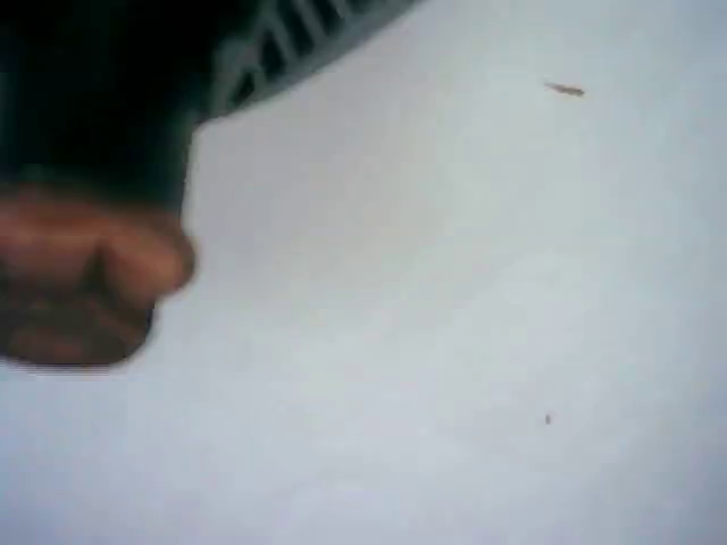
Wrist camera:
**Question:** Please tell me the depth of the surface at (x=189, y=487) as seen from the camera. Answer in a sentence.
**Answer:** The camera sees the surface at (x=189, y=487) at a depth of 0.182 meters.

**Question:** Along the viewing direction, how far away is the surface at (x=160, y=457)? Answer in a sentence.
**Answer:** The surface at (x=160, y=457) is at a depth of 0.188 meters.

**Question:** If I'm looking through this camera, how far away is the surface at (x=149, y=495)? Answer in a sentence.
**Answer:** The distance between the lens and the surface at (x=149, y=495) is 0.181 meters.

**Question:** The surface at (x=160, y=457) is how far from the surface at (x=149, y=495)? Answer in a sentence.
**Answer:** The actual distance between the surface at (x=149, y=495) and the surface at (x=160, y=457) is close to 0.013 meters.

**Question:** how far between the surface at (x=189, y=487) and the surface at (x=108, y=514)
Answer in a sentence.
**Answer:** The surface at (x=189, y=487) and the surface at (x=108, y=514) are 0.028 meters apart.

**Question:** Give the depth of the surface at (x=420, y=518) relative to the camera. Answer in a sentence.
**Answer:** The camera is separated from the surface at (x=420, y=518) by 0.172 meters.

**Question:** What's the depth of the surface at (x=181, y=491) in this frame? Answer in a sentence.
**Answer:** From the lens, the surface at (x=181, y=491) is about 0.181 meters away.

